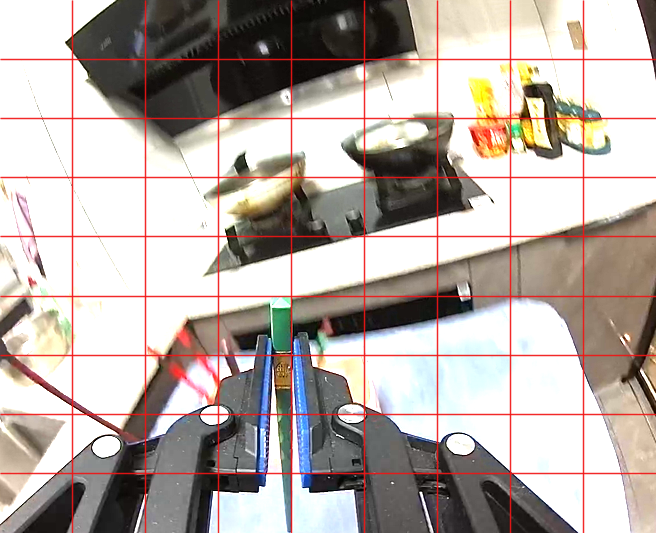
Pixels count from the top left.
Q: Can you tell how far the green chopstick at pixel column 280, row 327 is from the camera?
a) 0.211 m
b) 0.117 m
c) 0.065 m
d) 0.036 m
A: b
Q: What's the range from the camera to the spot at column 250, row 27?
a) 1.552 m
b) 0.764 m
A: b
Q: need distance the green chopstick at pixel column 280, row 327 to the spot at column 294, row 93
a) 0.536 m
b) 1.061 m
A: b
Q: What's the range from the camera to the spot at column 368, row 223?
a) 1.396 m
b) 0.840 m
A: b
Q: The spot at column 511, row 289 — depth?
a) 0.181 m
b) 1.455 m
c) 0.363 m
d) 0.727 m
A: d
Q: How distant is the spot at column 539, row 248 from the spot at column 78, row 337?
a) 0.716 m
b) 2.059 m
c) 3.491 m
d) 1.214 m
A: d
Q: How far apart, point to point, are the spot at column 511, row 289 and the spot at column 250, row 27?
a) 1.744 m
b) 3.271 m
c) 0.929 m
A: c
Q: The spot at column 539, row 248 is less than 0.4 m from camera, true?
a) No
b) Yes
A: a
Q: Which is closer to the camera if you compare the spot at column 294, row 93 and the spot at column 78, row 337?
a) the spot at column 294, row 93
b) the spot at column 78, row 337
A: b
